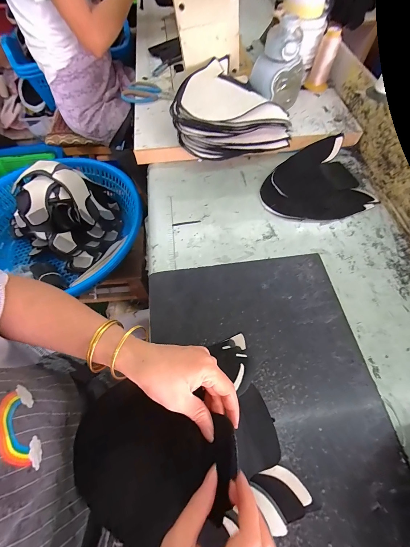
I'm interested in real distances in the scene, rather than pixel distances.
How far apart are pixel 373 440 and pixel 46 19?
4.086 feet

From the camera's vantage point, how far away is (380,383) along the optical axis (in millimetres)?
355

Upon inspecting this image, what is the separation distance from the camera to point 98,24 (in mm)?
697

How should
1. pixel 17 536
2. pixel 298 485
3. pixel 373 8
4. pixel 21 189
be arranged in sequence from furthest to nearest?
1. pixel 373 8
2. pixel 21 189
3. pixel 298 485
4. pixel 17 536

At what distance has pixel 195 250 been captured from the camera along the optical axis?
46.1 cm

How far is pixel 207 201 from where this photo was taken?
1.705 ft

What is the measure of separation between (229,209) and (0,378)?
1.454 feet

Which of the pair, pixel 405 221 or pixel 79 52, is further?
pixel 79 52

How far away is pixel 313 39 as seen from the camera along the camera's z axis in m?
0.602

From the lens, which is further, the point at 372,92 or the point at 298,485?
the point at 372,92

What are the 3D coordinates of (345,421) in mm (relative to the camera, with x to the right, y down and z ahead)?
(178, 187, 305)

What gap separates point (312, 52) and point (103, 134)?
28.49 inches

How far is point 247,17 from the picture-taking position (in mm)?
1157

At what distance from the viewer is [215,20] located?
0.512 m

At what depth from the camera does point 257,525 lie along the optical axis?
0.185 meters

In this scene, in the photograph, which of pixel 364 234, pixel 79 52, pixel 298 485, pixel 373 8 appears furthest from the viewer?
pixel 373 8

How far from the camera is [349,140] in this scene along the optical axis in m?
0.597

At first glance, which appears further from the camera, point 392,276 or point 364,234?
point 364,234

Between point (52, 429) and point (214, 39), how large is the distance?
2.476ft

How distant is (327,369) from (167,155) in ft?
1.761

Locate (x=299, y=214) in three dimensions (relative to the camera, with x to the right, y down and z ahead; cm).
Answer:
(20.0, -12.3, 50.5)

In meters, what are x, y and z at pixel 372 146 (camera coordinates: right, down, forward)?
(0.395, -0.299, 0.565)

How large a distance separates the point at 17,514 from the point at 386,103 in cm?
81.6
